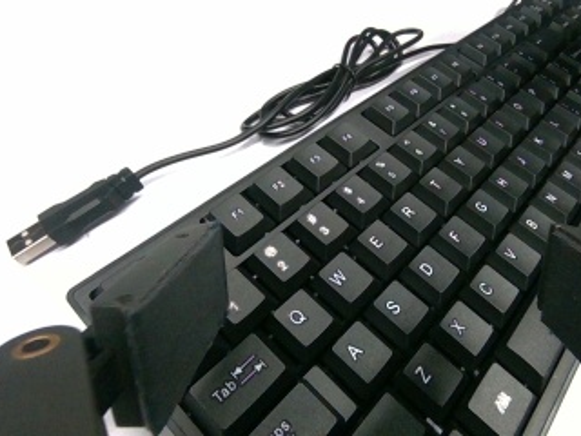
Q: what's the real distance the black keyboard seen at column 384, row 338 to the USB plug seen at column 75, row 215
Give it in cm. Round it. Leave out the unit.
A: 11
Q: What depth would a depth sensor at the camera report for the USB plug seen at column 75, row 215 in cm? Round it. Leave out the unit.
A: 14
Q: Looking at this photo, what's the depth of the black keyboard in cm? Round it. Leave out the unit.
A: 12
